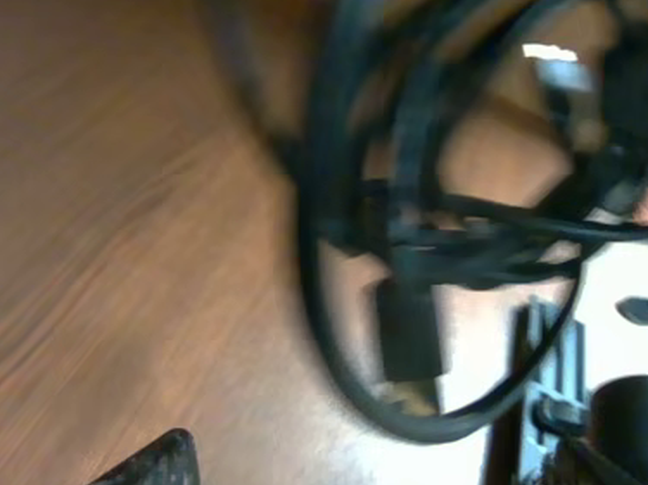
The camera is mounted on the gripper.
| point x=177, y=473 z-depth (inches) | 3.4 |
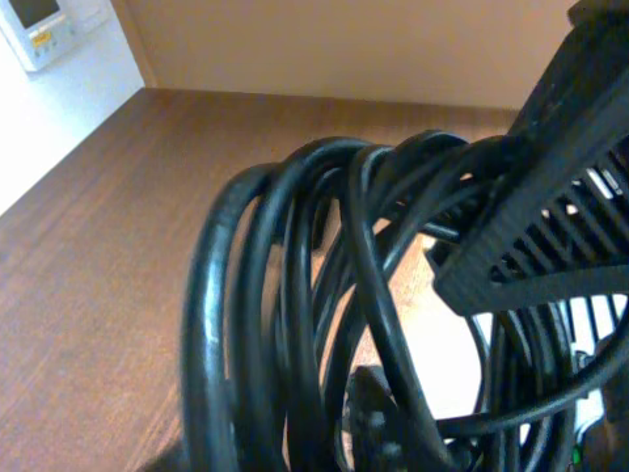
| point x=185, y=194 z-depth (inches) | 24.7 |
